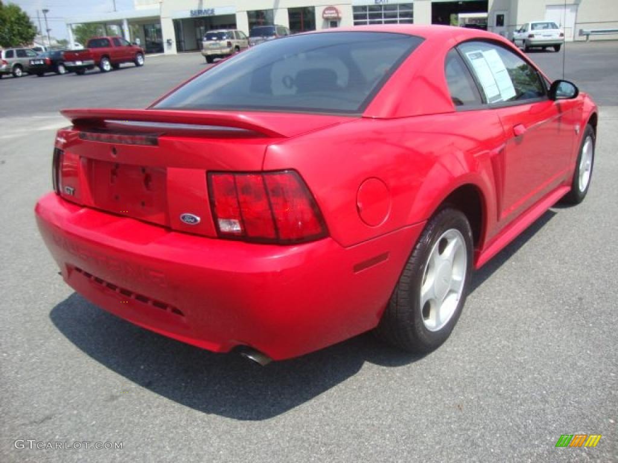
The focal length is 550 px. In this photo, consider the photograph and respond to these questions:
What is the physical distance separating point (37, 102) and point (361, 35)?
1771 cm

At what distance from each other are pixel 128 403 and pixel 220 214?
1.00 meters

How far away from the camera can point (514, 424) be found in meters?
2.18

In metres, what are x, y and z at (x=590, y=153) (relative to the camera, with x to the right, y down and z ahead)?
(2.58, -0.72, 5.02)

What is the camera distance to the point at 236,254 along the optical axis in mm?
1970

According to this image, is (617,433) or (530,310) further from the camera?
(530,310)

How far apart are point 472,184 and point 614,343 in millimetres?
1062

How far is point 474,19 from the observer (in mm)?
59344

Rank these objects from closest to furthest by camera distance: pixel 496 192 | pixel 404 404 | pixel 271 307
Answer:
pixel 271 307 < pixel 404 404 < pixel 496 192

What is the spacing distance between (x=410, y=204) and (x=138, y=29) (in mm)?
65931

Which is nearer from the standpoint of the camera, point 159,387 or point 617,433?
point 617,433

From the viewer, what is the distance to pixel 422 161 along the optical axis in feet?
7.82

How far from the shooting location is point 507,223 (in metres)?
3.33

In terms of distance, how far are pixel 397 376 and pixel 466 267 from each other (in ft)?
2.37

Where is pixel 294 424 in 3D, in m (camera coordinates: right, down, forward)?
(-0.06, 0.79, 2.23)

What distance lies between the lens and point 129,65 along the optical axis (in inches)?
1476

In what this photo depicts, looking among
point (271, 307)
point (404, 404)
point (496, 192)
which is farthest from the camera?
point (496, 192)

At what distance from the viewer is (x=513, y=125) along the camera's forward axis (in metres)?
3.14

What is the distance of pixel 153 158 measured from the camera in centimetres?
217

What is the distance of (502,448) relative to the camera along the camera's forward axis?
206 centimetres

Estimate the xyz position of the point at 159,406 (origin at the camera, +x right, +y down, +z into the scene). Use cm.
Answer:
(-64, 76, 236)

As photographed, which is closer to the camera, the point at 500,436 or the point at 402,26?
the point at 500,436

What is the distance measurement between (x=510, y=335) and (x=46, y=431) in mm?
2218
